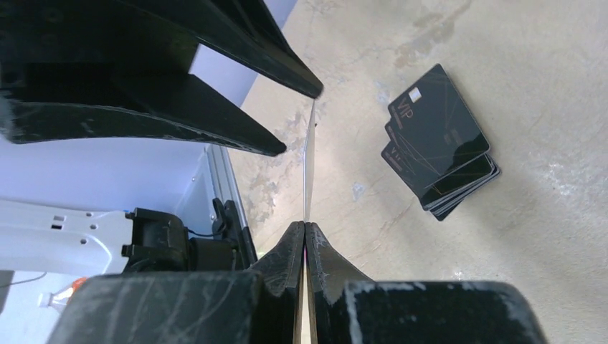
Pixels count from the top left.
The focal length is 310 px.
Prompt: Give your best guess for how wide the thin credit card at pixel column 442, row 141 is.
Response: Approx. 56mm

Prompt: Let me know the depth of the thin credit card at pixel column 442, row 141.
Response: Approx. 223mm

